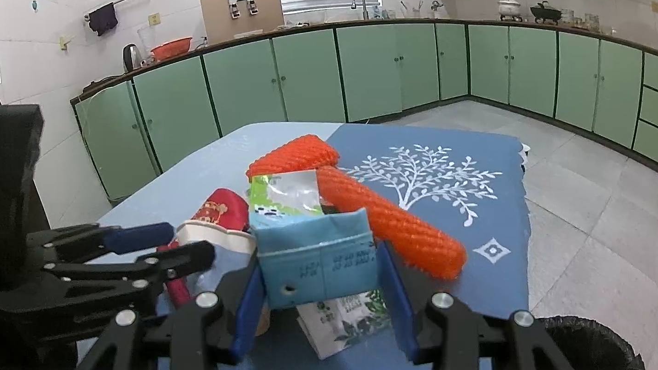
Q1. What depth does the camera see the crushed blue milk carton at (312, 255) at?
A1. roughly 10.6 centimeters

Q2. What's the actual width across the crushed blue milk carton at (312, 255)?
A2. roughly 4.6 centimeters

